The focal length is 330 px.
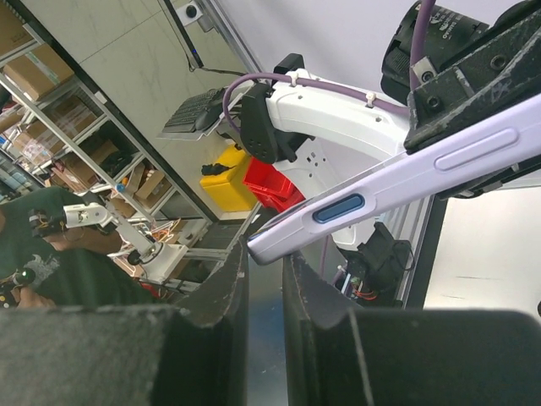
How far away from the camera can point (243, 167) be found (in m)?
2.644

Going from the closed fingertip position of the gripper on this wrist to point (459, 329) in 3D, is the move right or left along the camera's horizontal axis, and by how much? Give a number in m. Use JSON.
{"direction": "right", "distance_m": 0.020}

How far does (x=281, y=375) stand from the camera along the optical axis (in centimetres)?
61.7

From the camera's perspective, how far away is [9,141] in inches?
94.99

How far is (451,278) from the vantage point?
568mm

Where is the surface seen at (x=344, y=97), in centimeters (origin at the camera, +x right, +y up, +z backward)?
(7.6, 11.4, -34.3)

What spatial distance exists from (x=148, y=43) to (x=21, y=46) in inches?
31.83

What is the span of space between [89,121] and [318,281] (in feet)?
9.072

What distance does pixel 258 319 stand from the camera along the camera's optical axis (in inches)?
29.67

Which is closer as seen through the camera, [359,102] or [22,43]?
[359,102]

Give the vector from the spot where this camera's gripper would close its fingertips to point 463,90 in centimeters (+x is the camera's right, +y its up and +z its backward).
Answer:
(9.5, 7.5, -1.0)

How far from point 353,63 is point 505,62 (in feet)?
1.860

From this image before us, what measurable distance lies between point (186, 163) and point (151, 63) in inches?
31.88

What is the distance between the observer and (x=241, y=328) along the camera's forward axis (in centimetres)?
8.1

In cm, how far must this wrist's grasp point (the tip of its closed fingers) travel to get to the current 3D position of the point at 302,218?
3.9

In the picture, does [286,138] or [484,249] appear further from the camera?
[484,249]

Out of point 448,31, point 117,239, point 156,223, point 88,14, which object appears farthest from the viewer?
point 156,223

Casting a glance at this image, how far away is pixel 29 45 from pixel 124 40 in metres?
0.593

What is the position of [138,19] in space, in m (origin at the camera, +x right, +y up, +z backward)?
(-0.993, 1.396, -2.434)

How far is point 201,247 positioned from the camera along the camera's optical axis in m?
2.819

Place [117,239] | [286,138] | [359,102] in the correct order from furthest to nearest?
1. [117,239]
2. [286,138]
3. [359,102]

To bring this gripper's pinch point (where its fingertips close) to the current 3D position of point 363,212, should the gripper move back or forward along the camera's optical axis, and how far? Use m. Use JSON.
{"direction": "back", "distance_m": 0.044}

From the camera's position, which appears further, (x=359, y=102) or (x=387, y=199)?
(x=359, y=102)

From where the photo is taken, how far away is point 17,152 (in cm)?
254.3

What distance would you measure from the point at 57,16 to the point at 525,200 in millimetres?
2667

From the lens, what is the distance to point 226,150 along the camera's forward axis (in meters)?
3.036

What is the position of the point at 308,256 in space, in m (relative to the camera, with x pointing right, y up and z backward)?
(0.091, -0.122, -0.817)
